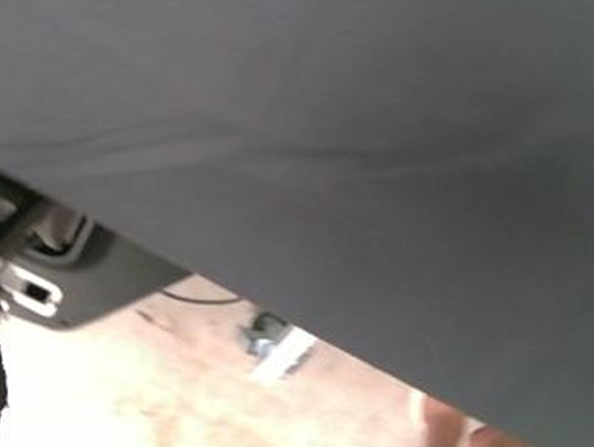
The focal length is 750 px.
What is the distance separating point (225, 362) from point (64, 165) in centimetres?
122.4

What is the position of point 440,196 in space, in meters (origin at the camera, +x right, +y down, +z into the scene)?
(0.051, -0.010, 0.266)

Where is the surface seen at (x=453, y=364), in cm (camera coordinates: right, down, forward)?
(6.3, 5.6, 30.3)

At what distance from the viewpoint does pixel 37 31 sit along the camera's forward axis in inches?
9.65

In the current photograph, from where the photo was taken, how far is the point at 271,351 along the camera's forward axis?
1364 millimetres

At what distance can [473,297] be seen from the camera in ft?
0.938

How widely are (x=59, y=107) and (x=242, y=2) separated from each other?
0.250 ft

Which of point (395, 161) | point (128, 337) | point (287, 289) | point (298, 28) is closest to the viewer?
point (298, 28)

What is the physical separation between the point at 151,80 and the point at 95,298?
31.55 inches

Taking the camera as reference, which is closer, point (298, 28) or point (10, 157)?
point (298, 28)

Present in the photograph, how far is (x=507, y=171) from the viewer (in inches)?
10.21

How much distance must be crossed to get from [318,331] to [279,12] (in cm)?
12.8

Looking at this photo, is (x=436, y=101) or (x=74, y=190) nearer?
(x=436, y=101)

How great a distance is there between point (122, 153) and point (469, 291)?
13.9 centimetres

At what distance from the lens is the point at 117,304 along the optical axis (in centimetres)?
101.3

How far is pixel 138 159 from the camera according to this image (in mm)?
267

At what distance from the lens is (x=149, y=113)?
25.7 cm

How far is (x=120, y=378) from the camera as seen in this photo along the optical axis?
1468mm

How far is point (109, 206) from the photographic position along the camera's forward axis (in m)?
0.278

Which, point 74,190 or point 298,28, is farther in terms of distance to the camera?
point 74,190

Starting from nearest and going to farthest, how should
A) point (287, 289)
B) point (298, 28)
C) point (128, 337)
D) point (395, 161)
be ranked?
point (298, 28) < point (395, 161) < point (287, 289) < point (128, 337)

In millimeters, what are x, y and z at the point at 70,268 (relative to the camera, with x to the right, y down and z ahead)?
(-297, 57, 983)

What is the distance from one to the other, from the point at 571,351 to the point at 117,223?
18.4cm
